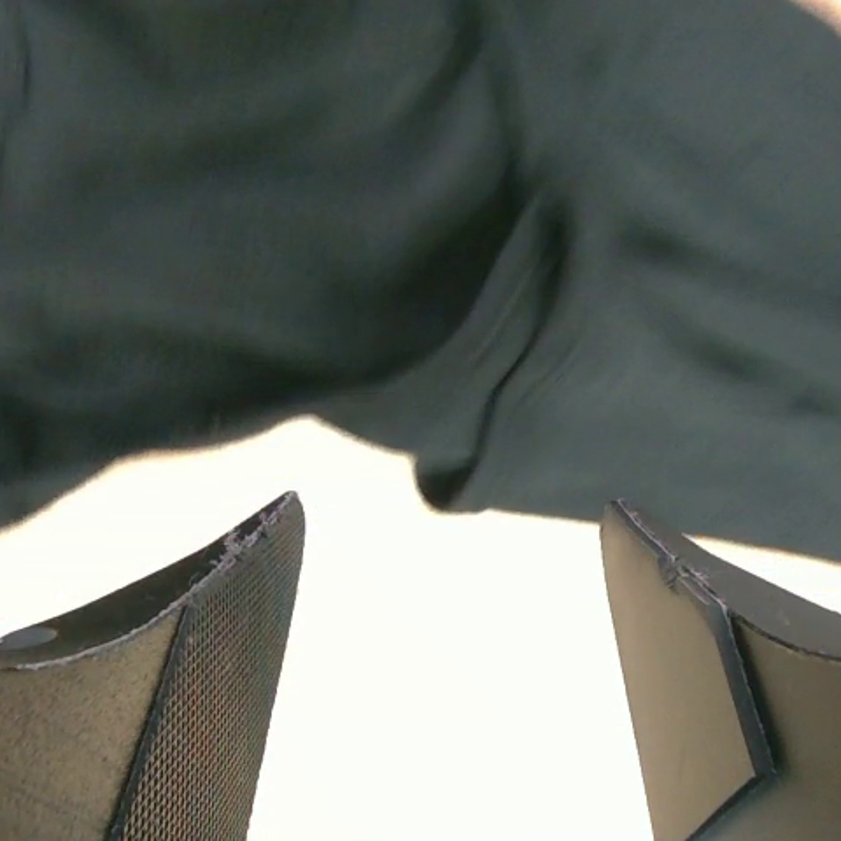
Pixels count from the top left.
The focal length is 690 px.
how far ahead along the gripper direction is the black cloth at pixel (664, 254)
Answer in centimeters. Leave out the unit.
9.0
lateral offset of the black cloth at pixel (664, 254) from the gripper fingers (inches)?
2.4 to the right
